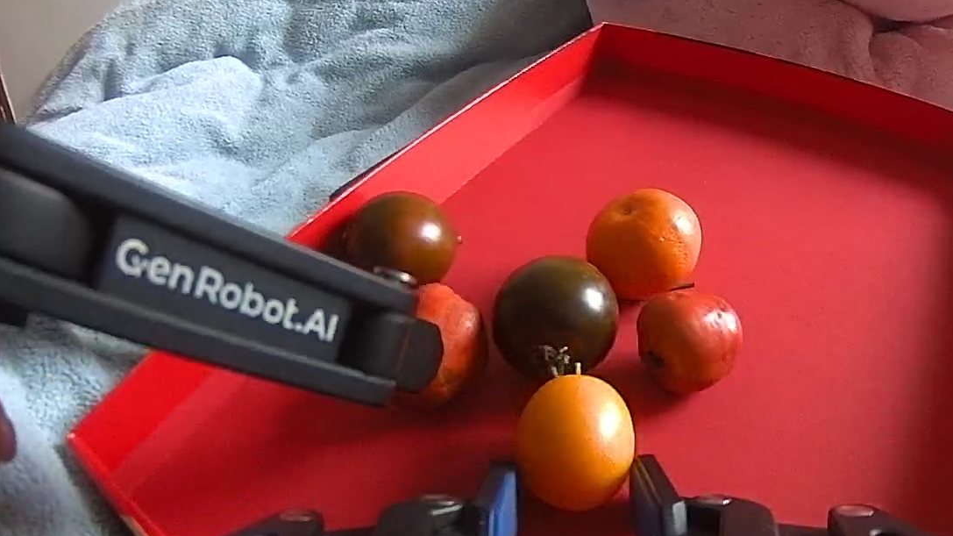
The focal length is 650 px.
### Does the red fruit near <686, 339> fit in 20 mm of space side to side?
No

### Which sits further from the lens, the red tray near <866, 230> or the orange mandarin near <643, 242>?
The red tray

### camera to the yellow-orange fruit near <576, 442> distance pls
About 136 mm

